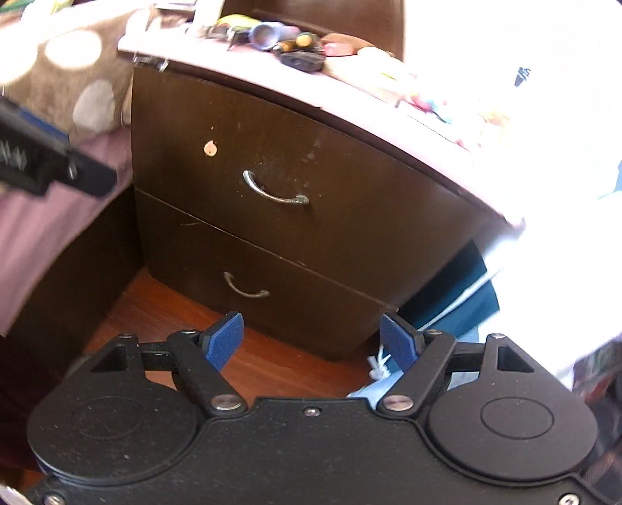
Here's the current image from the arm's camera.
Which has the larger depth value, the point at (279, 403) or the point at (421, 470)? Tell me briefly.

The point at (279, 403), I'd say.

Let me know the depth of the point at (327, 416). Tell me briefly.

The point at (327, 416) sits about 0.055 metres away.

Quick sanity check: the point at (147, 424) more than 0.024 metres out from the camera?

Yep.

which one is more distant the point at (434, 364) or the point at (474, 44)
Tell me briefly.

The more distant is the point at (474, 44).

